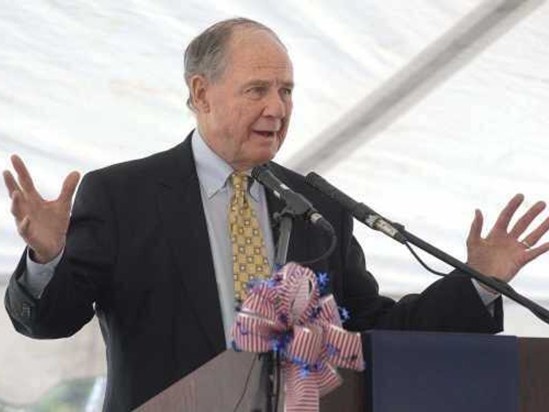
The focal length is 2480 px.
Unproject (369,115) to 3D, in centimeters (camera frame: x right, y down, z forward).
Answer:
(33, -31, 852)

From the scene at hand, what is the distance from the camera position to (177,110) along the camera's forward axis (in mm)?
8218

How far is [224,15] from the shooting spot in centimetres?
797

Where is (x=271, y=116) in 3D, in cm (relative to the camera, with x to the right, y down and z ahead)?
(-1, -21, 580)

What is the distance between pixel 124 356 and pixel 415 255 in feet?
3.08

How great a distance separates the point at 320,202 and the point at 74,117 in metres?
2.04

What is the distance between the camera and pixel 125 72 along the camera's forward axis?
7.97 meters

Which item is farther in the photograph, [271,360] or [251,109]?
[251,109]

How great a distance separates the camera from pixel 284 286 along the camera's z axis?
3770 millimetres

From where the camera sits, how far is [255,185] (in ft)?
20.1

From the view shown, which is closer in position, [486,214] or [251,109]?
[251,109]

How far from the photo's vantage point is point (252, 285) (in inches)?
149

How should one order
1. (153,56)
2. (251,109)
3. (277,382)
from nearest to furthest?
(277,382)
(251,109)
(153,56)

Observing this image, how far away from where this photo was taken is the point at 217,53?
6.13 m

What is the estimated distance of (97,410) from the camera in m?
8.72

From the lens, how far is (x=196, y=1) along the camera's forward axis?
7.82 meters

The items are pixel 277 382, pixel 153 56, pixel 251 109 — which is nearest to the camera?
pixel 277 382

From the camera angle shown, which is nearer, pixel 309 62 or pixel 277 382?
pixel 277 382

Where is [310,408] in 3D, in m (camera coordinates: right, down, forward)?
(0.05, 0.30, 3.64)

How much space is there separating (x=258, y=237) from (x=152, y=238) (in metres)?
0.27

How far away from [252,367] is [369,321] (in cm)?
220

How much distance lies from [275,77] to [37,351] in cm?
264

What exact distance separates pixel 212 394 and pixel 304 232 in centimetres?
184
